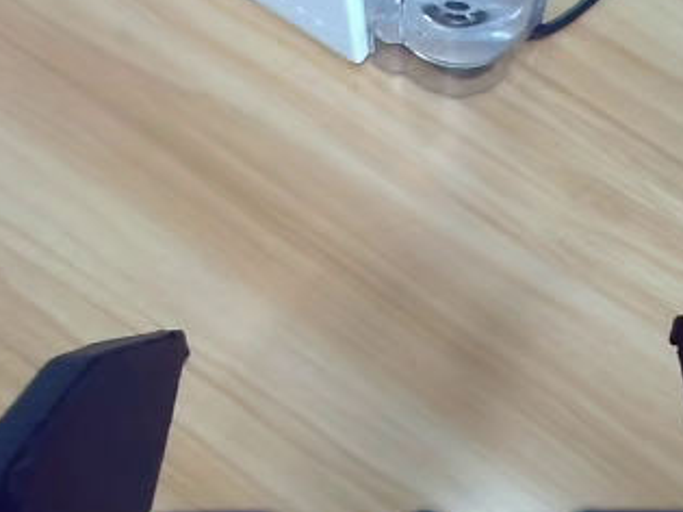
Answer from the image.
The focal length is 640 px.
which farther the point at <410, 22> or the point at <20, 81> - the point at <20, 81>
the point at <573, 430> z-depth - 0.29 m
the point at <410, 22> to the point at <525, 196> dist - 0.10 m
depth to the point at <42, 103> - 0.38 m
